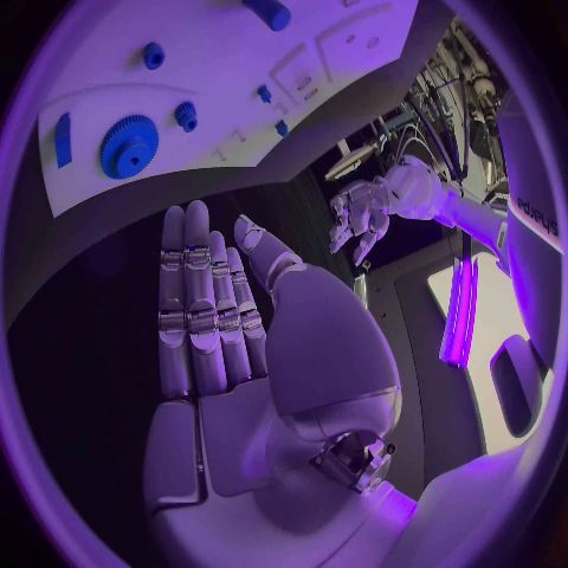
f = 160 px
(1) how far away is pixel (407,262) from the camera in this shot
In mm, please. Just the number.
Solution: 2214
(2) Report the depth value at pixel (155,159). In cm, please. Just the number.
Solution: 13.4
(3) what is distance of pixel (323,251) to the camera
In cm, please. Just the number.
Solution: 187.1
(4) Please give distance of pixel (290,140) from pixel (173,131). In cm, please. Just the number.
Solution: 30.4
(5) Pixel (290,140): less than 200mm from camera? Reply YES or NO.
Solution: NO
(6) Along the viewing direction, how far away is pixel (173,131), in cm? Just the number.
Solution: 12.2
